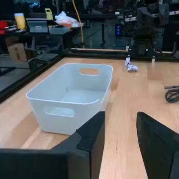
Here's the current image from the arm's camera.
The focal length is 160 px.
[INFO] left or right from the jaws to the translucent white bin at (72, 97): left
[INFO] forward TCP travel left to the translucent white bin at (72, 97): 328 mm
